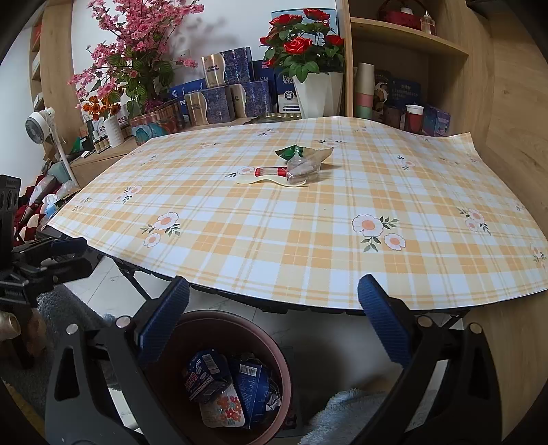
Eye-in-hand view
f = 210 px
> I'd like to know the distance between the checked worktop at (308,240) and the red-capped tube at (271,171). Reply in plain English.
The vector from the checked worktop at (308,240) to the red-capped tube at (271,171) has a length of 15.6 cm.
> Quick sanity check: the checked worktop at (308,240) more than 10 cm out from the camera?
yes
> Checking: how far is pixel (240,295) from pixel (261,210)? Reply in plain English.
From pixel (240,295) to pixel (261,210) it is 12.3 cm.
